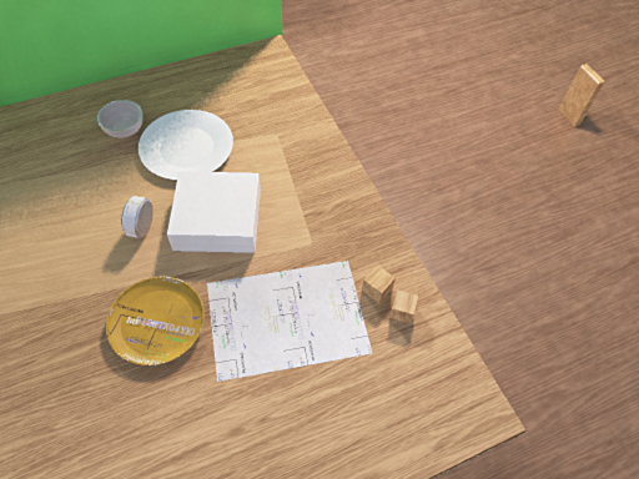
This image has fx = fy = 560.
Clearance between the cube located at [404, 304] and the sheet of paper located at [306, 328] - 5.2cm
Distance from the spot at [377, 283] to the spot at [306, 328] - 16.6cm
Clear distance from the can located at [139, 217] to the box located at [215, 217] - 5.0cm
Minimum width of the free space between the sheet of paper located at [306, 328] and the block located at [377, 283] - 1.1cm
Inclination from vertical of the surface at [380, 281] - 89°
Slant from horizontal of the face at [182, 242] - 90°
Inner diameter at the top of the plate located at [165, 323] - 18.2cm
